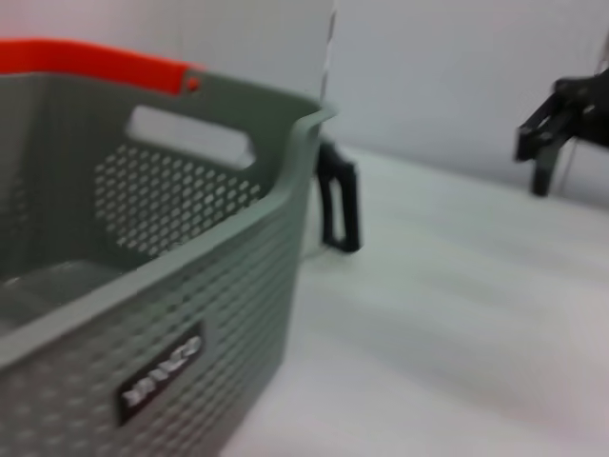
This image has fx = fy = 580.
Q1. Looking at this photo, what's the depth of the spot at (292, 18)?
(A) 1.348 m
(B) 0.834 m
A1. B

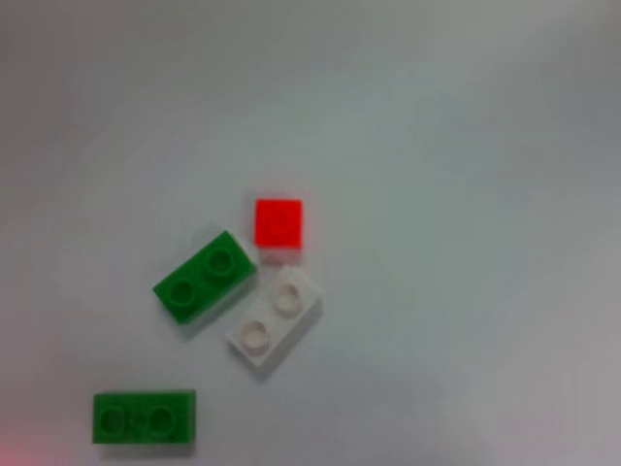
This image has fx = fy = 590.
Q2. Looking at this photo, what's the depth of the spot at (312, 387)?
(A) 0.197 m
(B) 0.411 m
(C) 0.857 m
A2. A

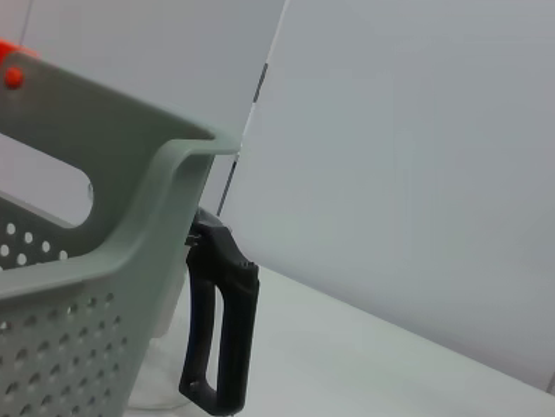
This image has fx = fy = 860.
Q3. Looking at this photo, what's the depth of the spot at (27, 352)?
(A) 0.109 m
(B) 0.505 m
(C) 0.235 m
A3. C

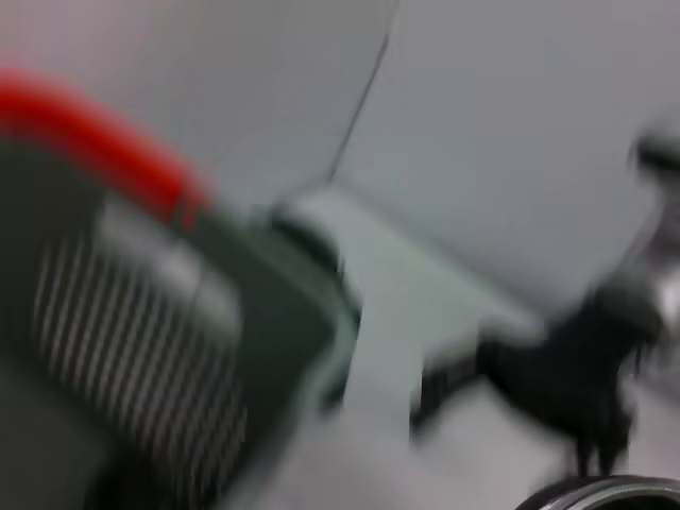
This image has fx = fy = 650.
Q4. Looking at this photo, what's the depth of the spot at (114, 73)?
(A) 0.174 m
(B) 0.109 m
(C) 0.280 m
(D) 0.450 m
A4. D

